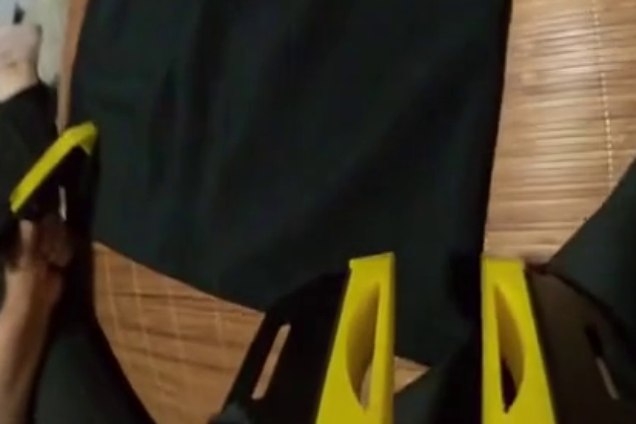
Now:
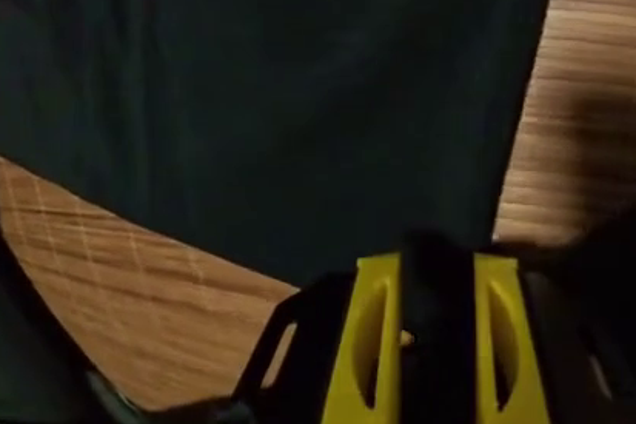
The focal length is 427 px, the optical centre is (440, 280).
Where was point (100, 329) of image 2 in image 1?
[179, 404]
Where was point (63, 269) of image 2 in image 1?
[151, 348]
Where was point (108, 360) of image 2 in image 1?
out of view
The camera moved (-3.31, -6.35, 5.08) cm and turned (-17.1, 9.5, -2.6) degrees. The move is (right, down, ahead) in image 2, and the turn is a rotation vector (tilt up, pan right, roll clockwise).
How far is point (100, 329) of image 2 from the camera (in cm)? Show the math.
In image 1: (179, 404)
Lens distortion: too large to triangulate
Estimated depth ~ 48.2 cm
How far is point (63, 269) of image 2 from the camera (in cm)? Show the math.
In image 1: (151, 348)
Lens distortion: too large to triangulate
Estimated depth ~ 44.2 cm
